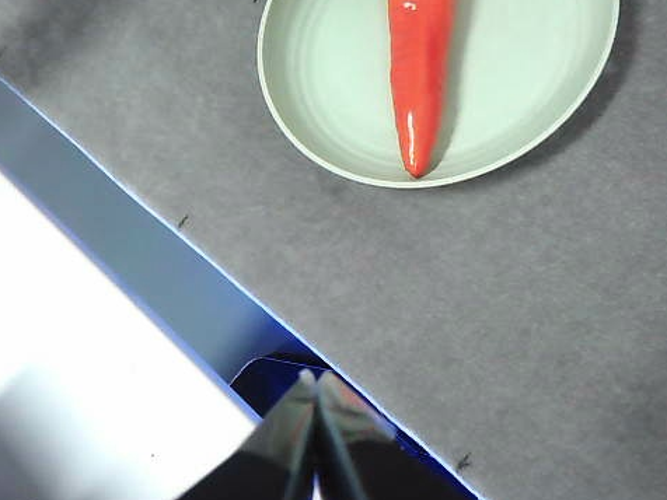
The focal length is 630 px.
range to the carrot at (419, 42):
35 cm
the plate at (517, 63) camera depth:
36 cm
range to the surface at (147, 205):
41 cm
